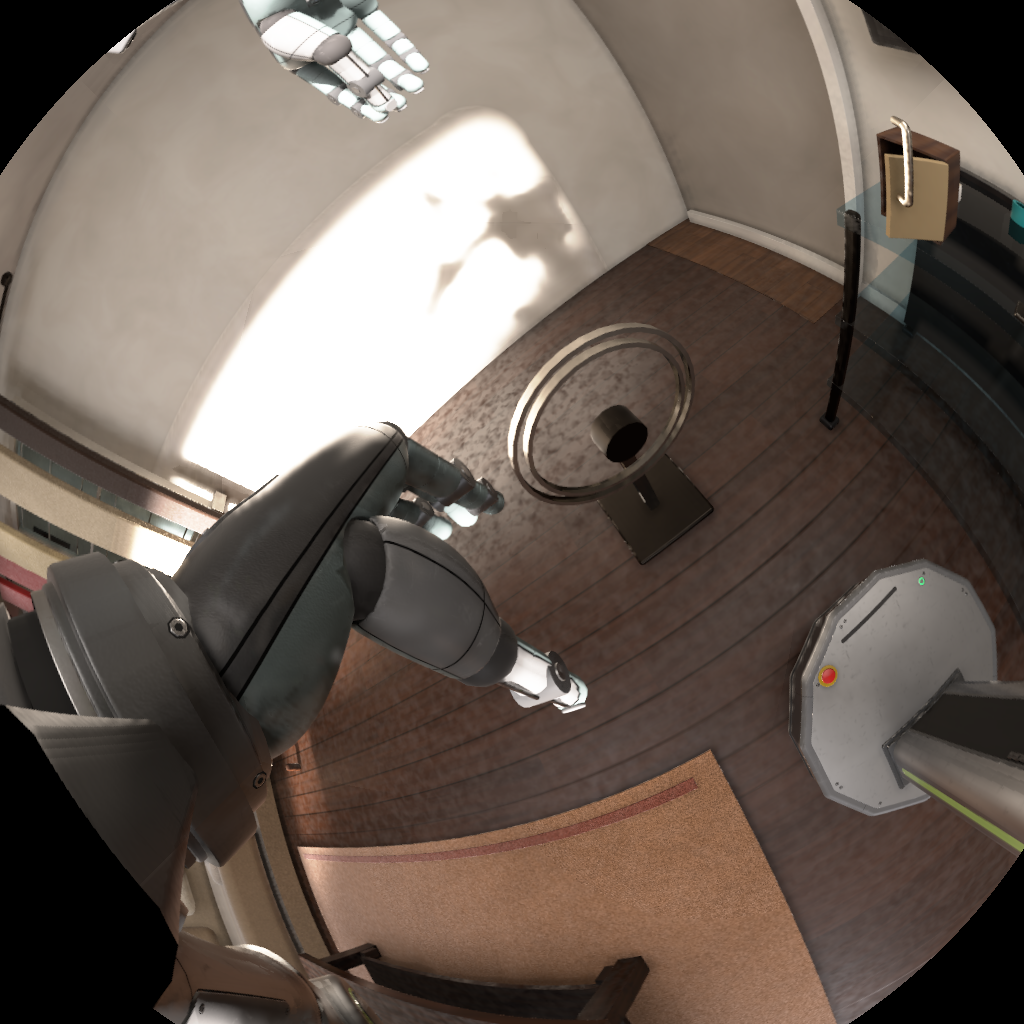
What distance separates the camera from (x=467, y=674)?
10.7 centimetres

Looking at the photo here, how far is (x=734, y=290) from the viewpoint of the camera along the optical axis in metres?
1.260

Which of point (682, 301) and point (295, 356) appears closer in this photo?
point (682, 301)

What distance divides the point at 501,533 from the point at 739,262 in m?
1.768

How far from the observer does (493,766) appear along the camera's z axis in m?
1.110

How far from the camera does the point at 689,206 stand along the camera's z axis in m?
1.491

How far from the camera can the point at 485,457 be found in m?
1.704

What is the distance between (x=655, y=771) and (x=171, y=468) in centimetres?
273.8

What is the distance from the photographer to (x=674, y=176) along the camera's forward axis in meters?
1.349

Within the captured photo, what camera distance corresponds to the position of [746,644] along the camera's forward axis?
85.2 cm

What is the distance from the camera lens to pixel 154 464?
1445 mm

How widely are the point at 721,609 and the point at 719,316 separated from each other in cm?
121.1

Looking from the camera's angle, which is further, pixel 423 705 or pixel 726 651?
pixel 423 705

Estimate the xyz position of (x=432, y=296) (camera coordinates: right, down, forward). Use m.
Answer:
(-0.391, -1.059, 1.576)

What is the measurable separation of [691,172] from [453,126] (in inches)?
49.62

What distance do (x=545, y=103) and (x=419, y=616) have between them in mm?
2088

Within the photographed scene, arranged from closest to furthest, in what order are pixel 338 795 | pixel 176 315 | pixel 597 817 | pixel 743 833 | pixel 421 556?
pixel 421 556
pixel 743 833
pixel 597 817
pixel 176 315
pixel 338 795

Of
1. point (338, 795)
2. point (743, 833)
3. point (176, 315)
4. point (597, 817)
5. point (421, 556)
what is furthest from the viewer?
point (338, 795)

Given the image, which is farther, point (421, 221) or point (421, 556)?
point (421, 221)

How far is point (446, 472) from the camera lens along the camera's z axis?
17.0 cm

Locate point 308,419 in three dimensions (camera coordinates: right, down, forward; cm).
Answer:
(-112.2, -51.0, 178.2)

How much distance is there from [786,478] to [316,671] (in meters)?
1.266

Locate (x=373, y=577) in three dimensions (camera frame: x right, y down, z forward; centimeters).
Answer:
(-3.3, 1.5, 8.2)
